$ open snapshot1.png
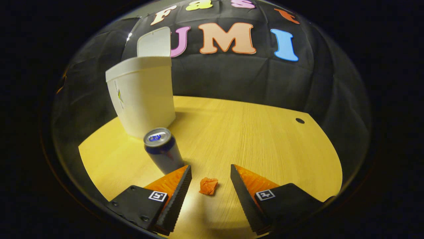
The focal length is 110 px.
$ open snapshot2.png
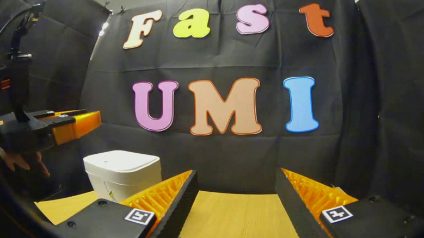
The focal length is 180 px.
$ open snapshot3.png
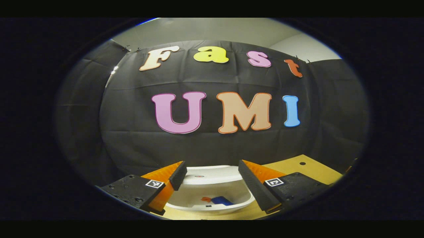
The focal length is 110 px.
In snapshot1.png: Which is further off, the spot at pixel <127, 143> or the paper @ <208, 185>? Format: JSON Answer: {"answer": "spot at pixel <127, 143>"}
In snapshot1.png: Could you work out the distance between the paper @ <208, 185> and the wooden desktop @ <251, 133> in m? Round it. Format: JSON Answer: {"answer_m": 0.24}
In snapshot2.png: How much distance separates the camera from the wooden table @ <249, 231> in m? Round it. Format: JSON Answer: {"answer_m": 0.47}
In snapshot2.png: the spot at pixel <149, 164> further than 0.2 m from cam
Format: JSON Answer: {"answer": true}
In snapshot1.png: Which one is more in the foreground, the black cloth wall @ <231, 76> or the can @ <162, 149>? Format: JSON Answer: {"answer": "can"}
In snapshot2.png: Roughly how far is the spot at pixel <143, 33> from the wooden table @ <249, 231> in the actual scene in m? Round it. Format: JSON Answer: {"answer_m": 1.39}
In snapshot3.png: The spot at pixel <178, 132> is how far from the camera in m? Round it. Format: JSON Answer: {"answer_m": 0.59}
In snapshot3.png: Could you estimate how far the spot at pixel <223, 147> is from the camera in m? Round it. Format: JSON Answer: {"answer_m": 0.62}
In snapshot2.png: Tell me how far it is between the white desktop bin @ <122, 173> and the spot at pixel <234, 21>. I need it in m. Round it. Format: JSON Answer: {"answer_m": 1.02}
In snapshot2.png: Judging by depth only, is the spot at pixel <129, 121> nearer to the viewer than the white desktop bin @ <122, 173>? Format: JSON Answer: {"answer": false}
